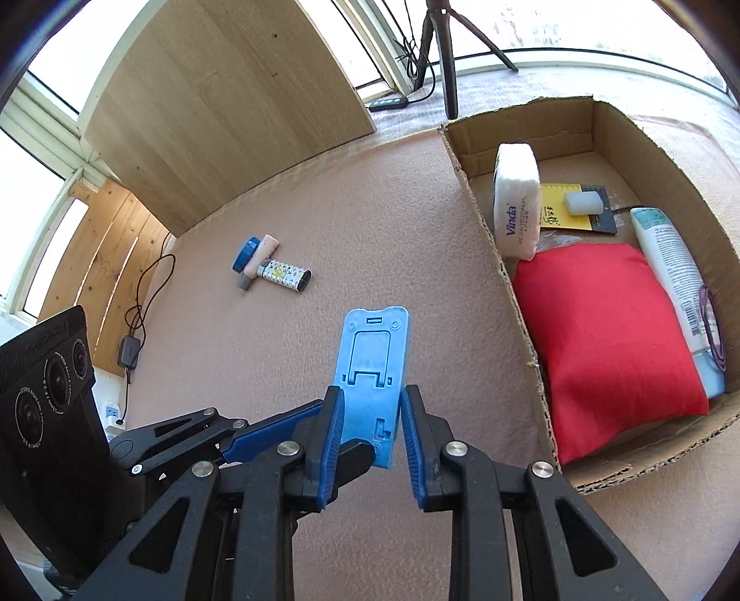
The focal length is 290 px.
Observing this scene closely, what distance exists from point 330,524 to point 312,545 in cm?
3.1

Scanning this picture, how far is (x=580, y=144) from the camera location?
17.8 cm

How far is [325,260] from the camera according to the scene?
0.923 ft

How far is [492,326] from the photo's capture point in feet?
0.606

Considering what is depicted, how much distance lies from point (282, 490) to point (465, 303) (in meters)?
0.174

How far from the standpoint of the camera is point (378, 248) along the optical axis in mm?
256

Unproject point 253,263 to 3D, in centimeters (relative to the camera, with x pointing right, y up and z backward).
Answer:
(-14.1, 6.9, -31.5)

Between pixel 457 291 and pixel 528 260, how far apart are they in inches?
2.54

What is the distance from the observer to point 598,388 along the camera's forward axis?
90mm

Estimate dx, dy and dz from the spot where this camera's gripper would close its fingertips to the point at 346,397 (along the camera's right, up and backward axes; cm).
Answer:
(-1.3, 0.0, -0.2)

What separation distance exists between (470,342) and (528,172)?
11.7cm

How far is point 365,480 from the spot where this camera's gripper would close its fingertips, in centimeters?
9.6

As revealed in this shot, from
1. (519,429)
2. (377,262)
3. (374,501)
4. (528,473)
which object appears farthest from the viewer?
(377,262)

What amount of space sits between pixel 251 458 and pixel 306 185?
13.98 inches

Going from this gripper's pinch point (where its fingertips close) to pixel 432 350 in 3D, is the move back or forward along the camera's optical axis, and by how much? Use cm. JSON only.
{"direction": "forward", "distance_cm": 7.0}

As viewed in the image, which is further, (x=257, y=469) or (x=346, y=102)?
(x=346, y=102)

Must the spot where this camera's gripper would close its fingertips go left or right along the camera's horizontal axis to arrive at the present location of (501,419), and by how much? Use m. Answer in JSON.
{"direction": "right", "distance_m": 0.081}

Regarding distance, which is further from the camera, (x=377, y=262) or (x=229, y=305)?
(x=229, y=305)

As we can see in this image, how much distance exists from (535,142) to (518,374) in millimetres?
205

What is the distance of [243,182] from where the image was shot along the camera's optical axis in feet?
1.449

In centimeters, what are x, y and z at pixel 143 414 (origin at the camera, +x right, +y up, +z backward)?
(-41.7, -17.2, -37.8)

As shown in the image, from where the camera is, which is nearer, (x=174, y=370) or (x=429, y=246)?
(x=429, y=246)

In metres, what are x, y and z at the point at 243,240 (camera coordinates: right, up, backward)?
(-0.190, 0.120, -0.384)

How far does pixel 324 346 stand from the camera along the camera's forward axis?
0.243 meters

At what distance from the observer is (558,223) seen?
17.5cm

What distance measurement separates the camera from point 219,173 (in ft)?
1.381

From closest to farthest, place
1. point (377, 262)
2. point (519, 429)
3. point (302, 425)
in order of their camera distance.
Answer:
point (302, 425) < point (519, 429) < point (377, 262)
